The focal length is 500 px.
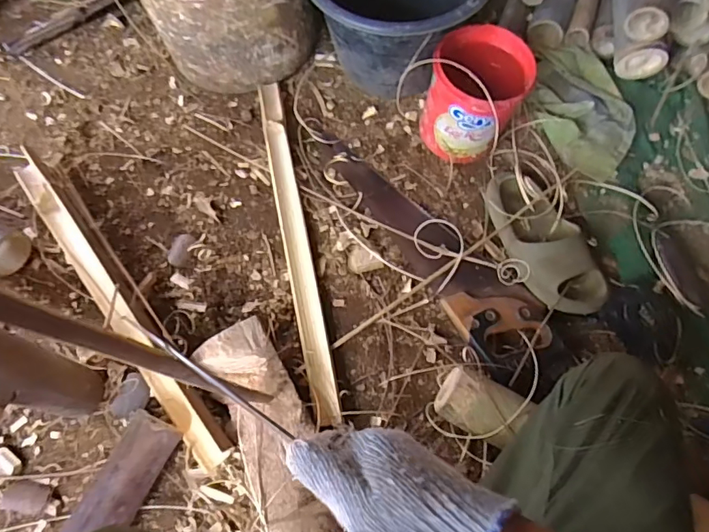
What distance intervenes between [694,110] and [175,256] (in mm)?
877

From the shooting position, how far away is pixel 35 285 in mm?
725

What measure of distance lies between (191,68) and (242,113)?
10.7cm

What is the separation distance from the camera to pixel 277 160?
78.6 centimetres

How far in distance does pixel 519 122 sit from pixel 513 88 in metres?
0.129

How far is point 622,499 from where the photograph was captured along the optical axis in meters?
0.454

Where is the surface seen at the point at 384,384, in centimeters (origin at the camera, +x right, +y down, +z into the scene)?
(4.2, 16.4, 68.3)

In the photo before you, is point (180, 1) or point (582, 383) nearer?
point (582, 383)

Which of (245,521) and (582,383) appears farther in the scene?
(245,521)

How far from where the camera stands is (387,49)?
0.721m

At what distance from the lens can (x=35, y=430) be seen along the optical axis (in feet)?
2.181

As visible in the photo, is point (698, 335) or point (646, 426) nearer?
point (646, 426)

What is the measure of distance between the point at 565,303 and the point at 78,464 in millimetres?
699

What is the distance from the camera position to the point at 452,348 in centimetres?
70.3

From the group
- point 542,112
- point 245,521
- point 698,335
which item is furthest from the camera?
point 542,112

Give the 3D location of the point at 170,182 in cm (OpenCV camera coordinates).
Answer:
(-29.5, -13.4, 79.4)

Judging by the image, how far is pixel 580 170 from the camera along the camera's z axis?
2.587ft

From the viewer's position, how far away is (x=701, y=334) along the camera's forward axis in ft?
2.249

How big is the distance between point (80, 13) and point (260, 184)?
50.6cm

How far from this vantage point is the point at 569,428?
19.58 inches

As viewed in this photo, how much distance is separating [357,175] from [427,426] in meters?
0.400

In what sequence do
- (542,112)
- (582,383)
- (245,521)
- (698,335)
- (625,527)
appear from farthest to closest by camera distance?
(542,112) → (698,335) → (245,521) → (582,383) → (625,527)

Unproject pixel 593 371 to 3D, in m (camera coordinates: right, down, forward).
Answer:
(0.257, 0.113, 0.531)
